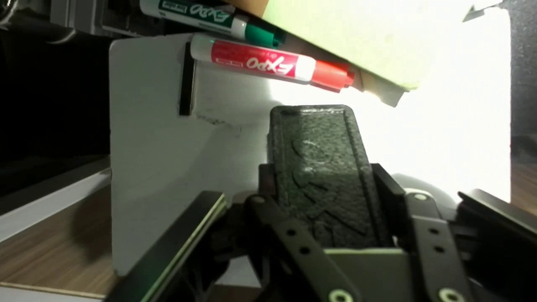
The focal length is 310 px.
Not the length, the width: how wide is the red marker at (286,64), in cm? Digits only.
1.7
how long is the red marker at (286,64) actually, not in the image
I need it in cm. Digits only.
12.7
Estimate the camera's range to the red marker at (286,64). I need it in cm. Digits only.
22.4
